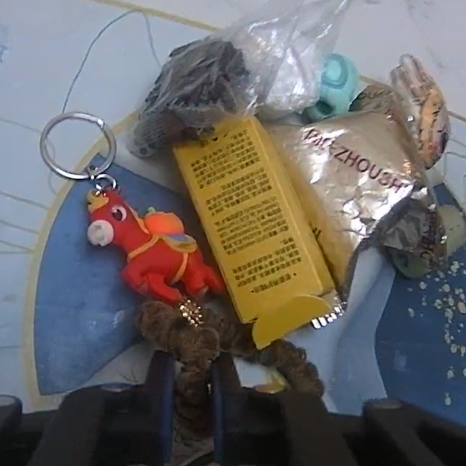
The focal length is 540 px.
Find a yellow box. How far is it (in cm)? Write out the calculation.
Position in the image: (270, 258)
Opposite edges: (215, 133), (298, 327)
Apparent span = √((298 − 215)² + (327 − 133)²) = 211 px
Actual span ≈ 7.3 cm
Distance from the camera = focal length × actual span / apparent span = 540 × 7.3 / 211 = 18.7 cm
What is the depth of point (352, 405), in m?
0.210
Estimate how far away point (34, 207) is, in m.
0.188
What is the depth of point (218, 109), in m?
0.181
